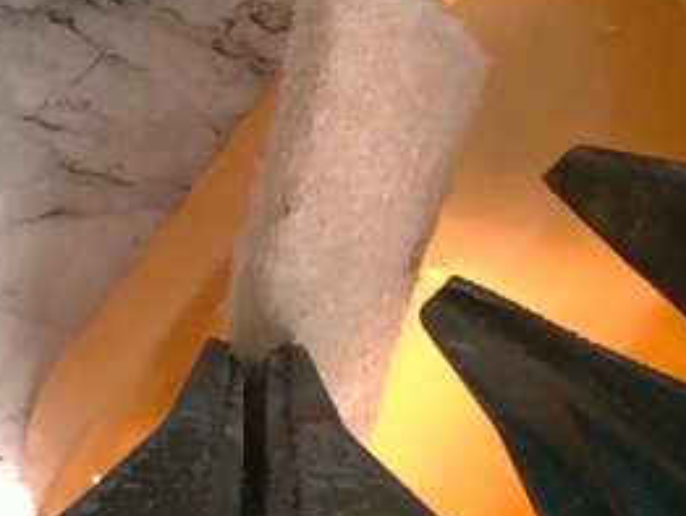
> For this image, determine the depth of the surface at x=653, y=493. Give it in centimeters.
17.2 centimeters
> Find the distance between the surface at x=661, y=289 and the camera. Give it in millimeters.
230 millimeters
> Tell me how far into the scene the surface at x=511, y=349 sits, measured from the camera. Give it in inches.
7.4 inches
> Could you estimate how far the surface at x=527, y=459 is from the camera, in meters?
0.202 meters
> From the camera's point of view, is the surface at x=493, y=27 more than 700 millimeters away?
no
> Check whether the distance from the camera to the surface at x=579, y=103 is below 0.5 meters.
yes
